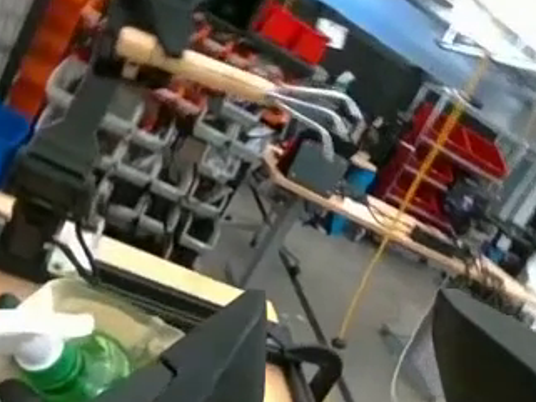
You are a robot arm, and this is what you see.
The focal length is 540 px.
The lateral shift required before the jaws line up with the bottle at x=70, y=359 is 147 millimeters to the left.
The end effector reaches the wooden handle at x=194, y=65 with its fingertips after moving 73 millimeters to the left, 27 millimeters up and 253 millimeters forward.
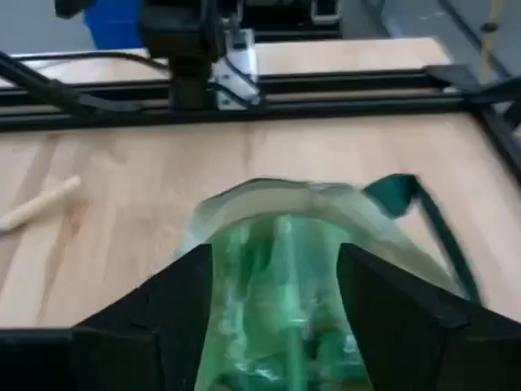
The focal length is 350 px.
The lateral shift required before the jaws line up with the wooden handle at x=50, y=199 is 213 millimeters to the left.
